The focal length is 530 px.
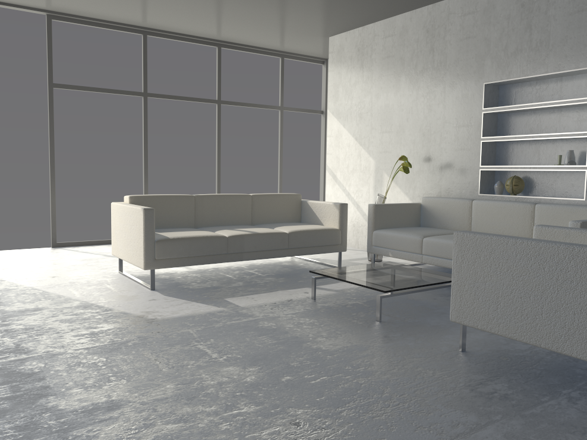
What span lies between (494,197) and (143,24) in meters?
4.21

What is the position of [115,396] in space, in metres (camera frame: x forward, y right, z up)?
(2.00, -0.67, -0.67)

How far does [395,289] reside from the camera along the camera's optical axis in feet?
10.1

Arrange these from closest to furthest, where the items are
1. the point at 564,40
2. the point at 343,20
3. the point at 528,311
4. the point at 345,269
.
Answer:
the point at 528,311, the point at 345,269, the point at 564,40, the point at 343,20

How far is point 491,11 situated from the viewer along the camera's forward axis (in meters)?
4.55

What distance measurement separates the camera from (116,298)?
3.51m

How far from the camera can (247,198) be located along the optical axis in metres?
4.83

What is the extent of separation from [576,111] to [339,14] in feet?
8.25

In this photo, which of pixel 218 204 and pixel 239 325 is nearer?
pixel 239 325

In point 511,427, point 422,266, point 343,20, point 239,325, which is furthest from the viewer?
point 343,20

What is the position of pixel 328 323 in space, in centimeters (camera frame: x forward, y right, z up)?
(301, 20, -59)

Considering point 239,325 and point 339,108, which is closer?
point 239,325

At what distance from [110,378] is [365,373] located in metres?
1.07

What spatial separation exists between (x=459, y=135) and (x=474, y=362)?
292 centimetres

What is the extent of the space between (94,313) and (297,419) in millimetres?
1785

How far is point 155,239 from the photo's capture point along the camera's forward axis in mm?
3794

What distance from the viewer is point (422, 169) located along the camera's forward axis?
525 centimetres

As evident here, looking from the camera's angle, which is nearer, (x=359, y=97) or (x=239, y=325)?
(x=239, y=325)

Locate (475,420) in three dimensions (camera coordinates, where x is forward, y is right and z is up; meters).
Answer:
(1.85, 0.64, -0.70)

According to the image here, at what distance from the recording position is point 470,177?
4.78 meters

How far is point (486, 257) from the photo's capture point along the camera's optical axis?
2353 mm

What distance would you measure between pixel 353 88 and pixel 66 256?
3571 millimetres

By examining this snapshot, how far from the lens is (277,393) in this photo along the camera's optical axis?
2.04 metres
